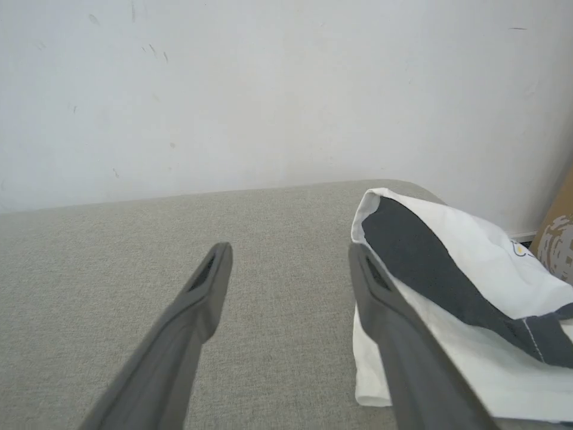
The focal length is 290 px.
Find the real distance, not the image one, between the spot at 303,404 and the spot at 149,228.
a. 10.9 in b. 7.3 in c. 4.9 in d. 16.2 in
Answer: a. 10.9 in
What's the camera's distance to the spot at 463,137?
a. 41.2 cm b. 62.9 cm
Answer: b. 62.9 cm
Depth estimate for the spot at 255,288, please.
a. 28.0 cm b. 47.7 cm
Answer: a. 28.0 cm
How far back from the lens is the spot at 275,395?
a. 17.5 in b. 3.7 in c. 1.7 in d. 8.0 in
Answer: d. 8.0 in
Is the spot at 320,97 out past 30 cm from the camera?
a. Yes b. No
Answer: a. Yes
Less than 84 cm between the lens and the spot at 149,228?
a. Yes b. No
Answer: a. Yes
